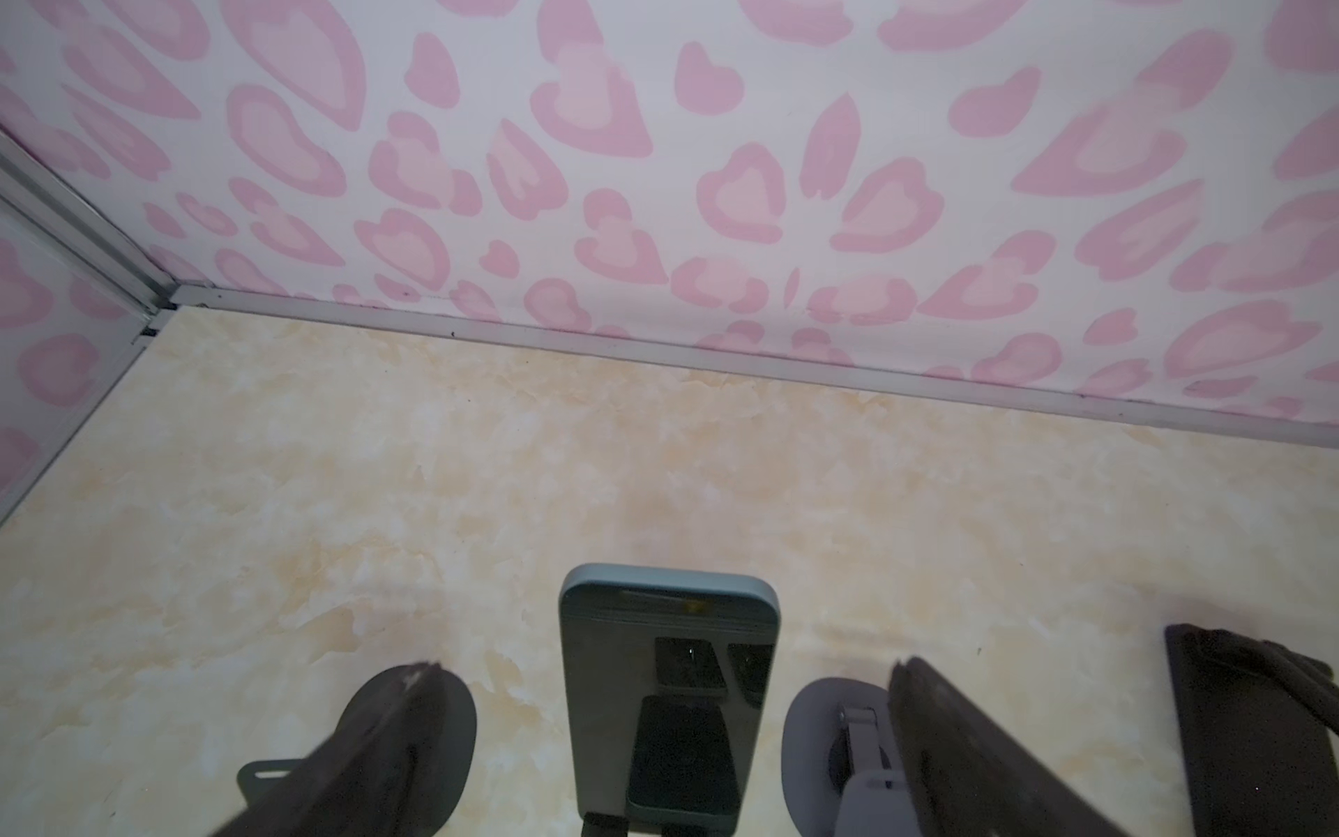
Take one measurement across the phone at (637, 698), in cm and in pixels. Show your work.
Physical size ≈ 6.9 cm
Opposite edges: (566, 693), (761, 708)
Size in the image = sqrt((761 - 566)^2 + (708 - 693)^2) = 196 px
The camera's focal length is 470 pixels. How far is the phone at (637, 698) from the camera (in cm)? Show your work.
Distance from the camera = focal length * physical size / size in the image = 470 * 6.9 / 196 = 16.5 cm
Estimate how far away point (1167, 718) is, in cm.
27.0
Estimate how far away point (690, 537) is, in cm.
32.1
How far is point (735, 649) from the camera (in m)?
0.151
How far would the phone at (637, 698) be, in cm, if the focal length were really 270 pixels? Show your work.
Distance from the camera = focal length * physical size / size in the image = 270 * 6.9 / 196 = 9.5 cm
